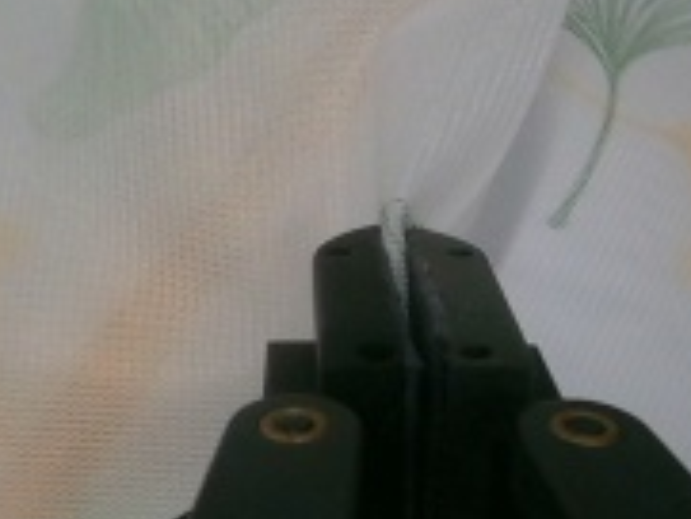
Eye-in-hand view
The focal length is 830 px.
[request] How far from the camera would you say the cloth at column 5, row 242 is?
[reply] 0.121 meters.
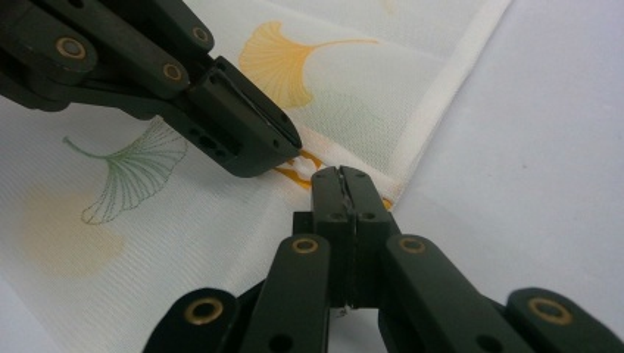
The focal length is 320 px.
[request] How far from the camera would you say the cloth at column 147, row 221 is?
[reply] 0.121 meters.
